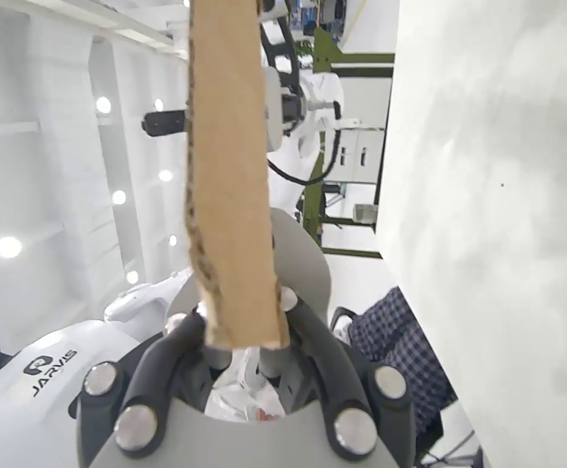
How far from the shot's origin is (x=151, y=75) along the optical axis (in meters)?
4.891

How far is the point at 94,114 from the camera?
411.5cm

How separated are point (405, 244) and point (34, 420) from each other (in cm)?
56.8

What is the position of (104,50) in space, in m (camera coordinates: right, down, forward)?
(-2.790, -2.873, 4.098)

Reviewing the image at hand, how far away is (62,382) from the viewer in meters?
0.325

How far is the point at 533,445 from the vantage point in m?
0.217

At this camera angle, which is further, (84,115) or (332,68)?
(84,115)

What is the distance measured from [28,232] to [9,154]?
40.65 inches

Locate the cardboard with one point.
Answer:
[228, 164]

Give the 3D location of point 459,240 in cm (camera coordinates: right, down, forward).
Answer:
(20.3, 0.8, 34.4)

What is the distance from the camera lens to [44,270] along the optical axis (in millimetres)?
3730

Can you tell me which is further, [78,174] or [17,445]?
[78,174]

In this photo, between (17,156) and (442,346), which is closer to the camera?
(442,346)

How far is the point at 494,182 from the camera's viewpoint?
28.0cm

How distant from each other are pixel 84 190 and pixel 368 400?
5.023 meters

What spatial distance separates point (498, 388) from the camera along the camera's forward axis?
26.8 cm

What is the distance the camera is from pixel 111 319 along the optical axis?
21.19 inches

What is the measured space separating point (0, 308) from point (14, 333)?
401 millimetres
